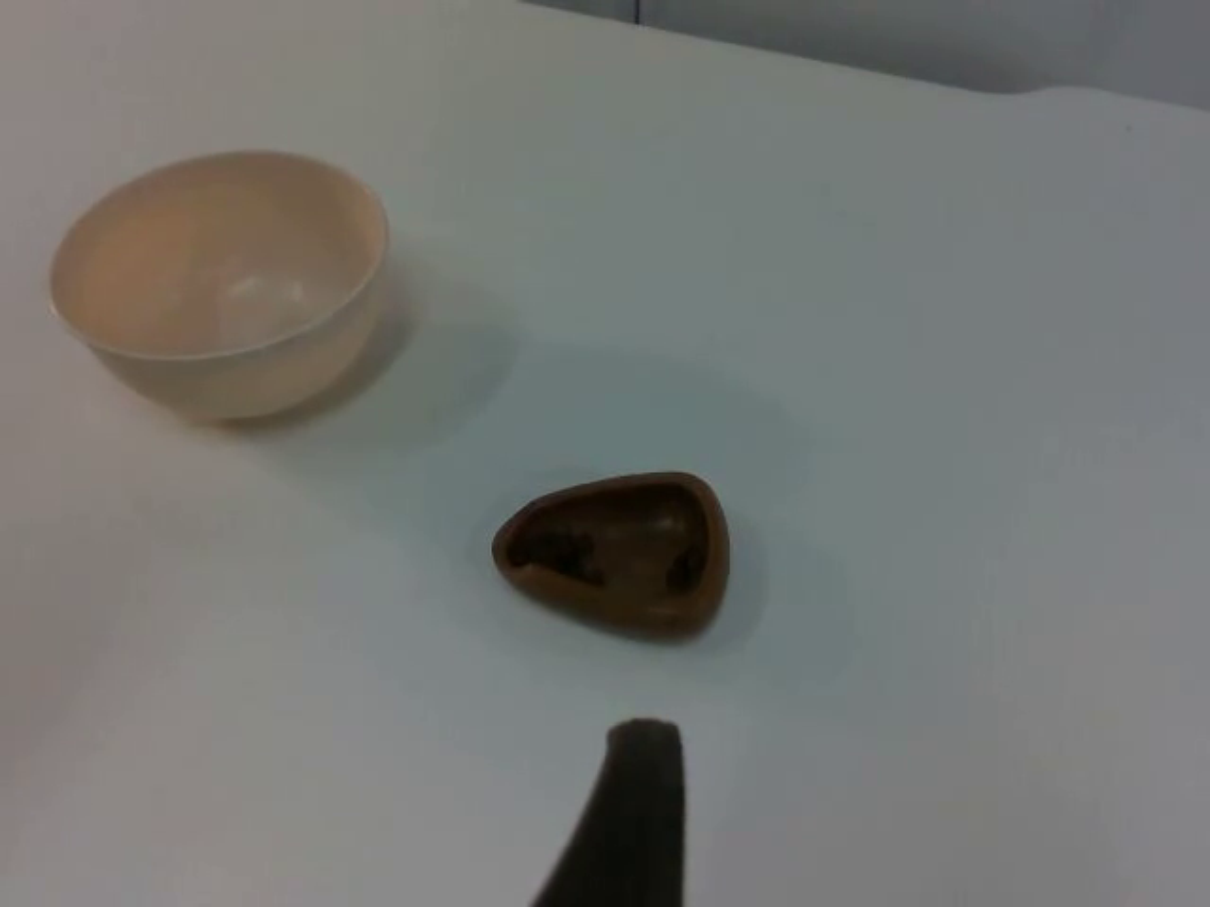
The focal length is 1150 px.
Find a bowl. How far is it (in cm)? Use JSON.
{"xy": [222, 282], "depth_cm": 57.6}
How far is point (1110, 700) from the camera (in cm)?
43.5
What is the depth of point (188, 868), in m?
0.401
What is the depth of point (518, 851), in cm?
40.2
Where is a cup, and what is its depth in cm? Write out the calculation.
Location: (621, 550)
Edges: (492, 556), (728, 556)
Apparent size = 728 - 492 = 236 px
Physical size ≈ 9.5 cm
Distance = focal length * physical size / apparent size = 1150 * 9.5 / 236 = 46.3 cm
